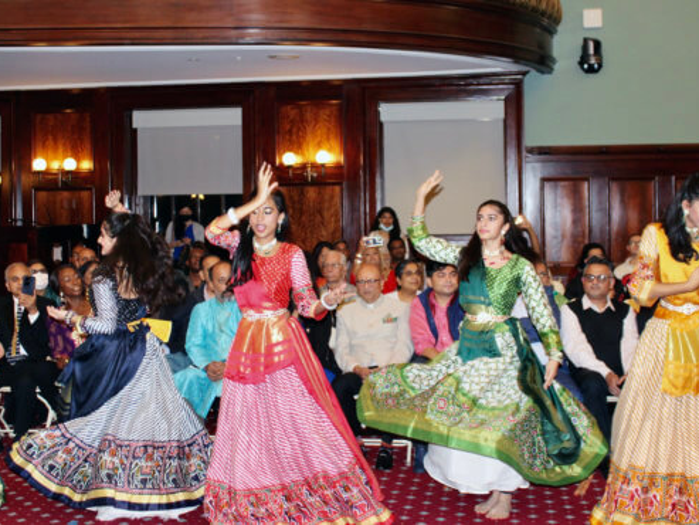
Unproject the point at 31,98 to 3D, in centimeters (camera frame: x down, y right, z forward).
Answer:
(-210, -407, 1239)

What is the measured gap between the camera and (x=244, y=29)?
936 cm

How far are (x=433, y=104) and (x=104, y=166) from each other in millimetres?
4256

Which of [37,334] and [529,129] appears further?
[529,129]

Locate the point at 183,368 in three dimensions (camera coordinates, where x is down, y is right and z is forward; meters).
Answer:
(0.68, -1.07, 6.22)

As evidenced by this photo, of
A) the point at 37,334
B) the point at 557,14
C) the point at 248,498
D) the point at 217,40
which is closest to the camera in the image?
the point at 248,498

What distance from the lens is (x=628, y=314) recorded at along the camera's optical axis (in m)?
6.26

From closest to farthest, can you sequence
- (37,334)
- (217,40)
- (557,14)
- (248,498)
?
1. (248,498)
2. (37,334)
3. (217,40)
4. (557,14)

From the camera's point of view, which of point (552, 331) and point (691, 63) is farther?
point (691, 63)

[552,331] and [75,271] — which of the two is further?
[75,271]

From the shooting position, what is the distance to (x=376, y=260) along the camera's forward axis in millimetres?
8091

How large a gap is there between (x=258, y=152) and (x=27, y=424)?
630 cm

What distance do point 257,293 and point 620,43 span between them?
828 cm

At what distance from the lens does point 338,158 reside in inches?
475

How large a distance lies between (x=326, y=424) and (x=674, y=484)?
161 cm

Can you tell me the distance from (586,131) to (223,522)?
844cm

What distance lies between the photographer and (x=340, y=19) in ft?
31.0

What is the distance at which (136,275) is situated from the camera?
192 inches

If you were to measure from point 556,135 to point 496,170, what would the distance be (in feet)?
2.93

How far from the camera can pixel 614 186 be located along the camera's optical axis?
11.7 meters

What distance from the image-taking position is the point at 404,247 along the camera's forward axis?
10.2m

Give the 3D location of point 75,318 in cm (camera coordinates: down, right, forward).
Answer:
(28, -138, 489)

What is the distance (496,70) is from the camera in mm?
11466
